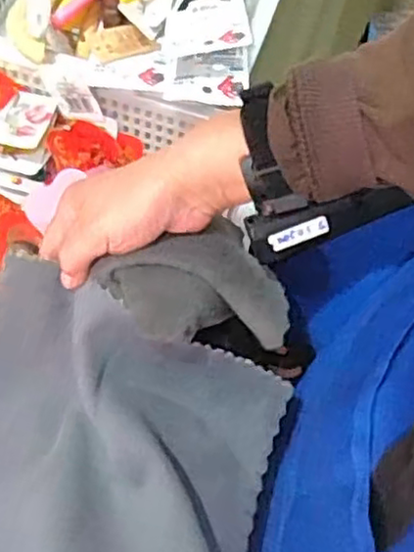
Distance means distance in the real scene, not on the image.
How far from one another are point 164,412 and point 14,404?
0.316 feet

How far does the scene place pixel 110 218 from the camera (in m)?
0.41

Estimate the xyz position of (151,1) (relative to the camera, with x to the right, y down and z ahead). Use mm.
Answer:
(-53, -261, 636)

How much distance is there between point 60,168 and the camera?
613 mm

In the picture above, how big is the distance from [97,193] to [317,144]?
13.6 centimetres

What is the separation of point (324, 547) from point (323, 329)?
200 mm

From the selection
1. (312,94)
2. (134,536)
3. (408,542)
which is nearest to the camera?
(408,542)

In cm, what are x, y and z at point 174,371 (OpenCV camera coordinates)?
(-2.1, 6.2, 45.4)

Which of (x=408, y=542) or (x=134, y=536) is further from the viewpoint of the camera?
(x=134, y=536)

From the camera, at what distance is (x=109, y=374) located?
1.435 feet

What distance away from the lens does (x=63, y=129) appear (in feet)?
2.11

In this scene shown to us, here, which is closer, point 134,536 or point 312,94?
point 312,94

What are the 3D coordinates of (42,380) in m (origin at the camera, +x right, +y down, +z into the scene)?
(-0.105, 0.066, 0.446)

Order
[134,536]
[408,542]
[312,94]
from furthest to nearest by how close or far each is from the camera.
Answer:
[134,536]
[312,94]
[408,542]

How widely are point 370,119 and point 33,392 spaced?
10.53 inches

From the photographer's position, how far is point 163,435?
441 mm

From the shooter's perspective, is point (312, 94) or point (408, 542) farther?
point (312, 94)

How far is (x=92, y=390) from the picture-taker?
434 millimetres

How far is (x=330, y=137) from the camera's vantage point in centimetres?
36.0

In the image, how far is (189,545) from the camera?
403 mm

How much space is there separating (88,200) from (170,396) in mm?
138

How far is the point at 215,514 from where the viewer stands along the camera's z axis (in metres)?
0.44

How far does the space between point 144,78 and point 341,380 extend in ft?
1.00
